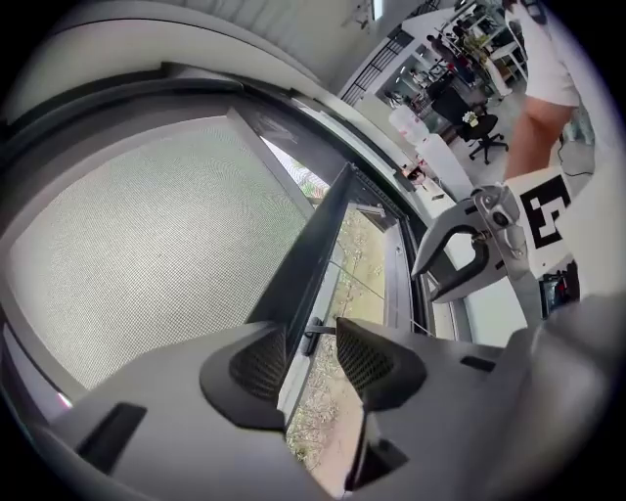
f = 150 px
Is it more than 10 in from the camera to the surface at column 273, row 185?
Yes.

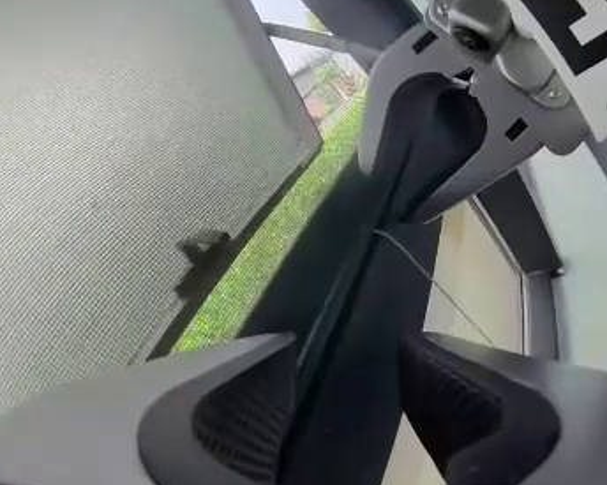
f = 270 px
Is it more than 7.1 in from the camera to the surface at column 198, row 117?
Yes.

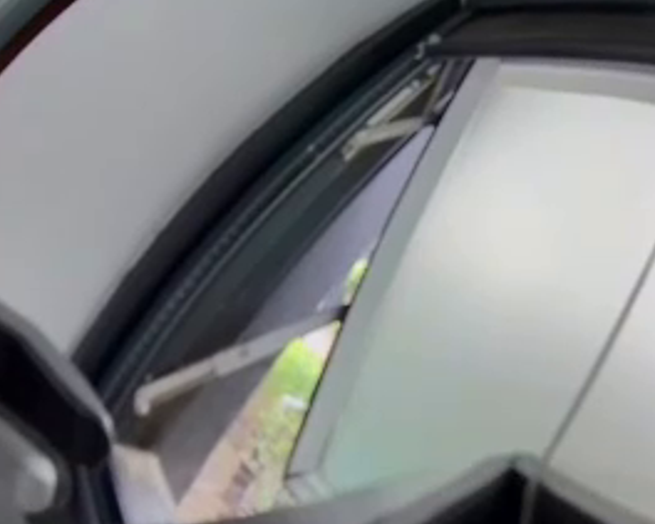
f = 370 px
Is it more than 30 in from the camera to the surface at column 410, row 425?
No.

